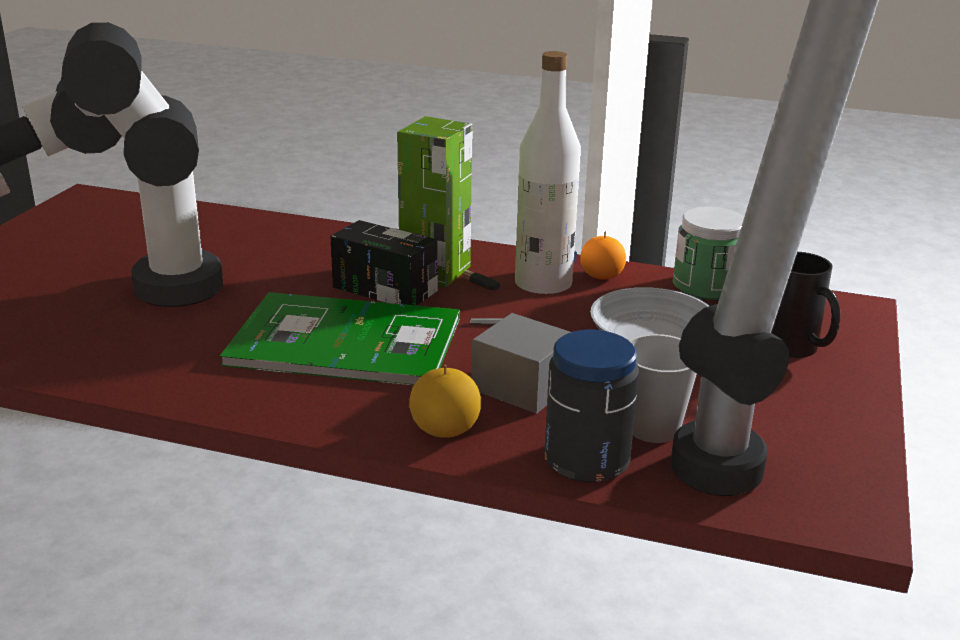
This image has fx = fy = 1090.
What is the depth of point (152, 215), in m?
1.33
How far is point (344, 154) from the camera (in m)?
4.65
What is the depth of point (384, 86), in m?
5.60
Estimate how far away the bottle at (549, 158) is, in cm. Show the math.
Physical size: about 30.7 cm
Edge pixels: (541, 293), (556, 51)
Size in pixels = sqrt((556 - 541)^2 + (293 - 51)^2) = 242 px
Distance = focal length * physical size / size in pixels = 1090 * 30.7 / 242 = 138.3 cm
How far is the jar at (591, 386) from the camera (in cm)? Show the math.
Physical size: about 14.4 cm
Edge pixels: (585, 481), (596, 330)
Size in pixels = sqrt((596 - 585)^2 + (481 - 330)^2) = 151 px
Distance = focal length * physical size / size in pixels = 1090 * 14.4 / 151 = 103.9 cm
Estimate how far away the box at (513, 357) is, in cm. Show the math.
Physical size: about 9.6 cm
Edge pixels: (501, 399), (526, 318)
Size in pixels = sqrt((526 - 501)^2 + (399 - 318)^2) = 85 px
Distance = focal length * physical size / size in pixels = 1090 * 9.6 / 85 = 123.1 cm
